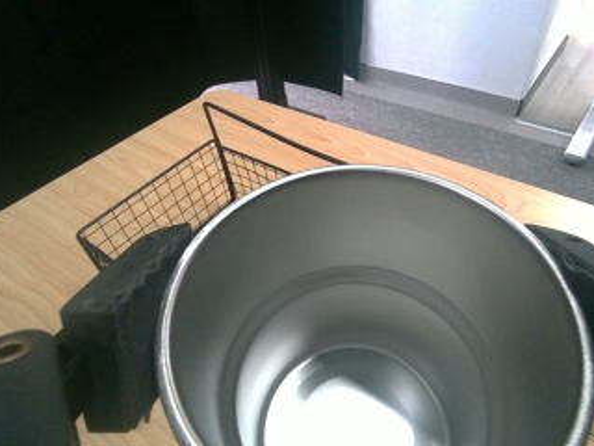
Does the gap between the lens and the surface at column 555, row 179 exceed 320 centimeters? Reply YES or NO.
NO.

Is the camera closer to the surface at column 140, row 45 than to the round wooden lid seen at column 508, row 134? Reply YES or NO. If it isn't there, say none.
none

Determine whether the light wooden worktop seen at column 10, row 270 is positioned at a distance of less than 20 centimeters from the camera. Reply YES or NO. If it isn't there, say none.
NO.

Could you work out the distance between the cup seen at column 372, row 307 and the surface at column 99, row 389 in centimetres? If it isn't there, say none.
6.4 centimeters.

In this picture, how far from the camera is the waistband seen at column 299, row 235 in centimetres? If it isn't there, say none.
none

